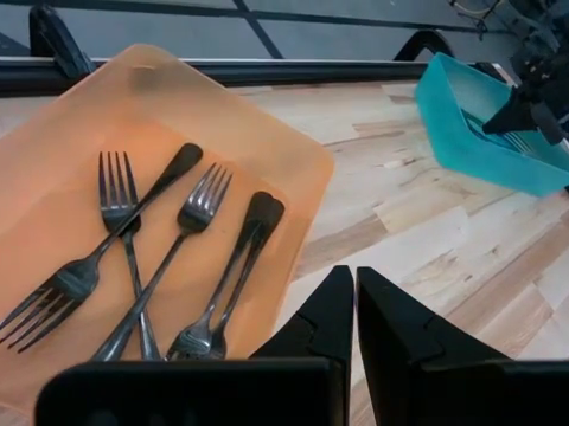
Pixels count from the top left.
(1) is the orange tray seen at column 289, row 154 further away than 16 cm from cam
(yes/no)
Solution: Yes.
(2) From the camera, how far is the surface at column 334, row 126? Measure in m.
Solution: 0.472 m.
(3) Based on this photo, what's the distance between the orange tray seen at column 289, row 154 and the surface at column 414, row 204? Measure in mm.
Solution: 192 mm.
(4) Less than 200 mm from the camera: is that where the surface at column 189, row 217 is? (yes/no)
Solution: No.
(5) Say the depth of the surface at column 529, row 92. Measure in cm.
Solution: 53.5 cm.
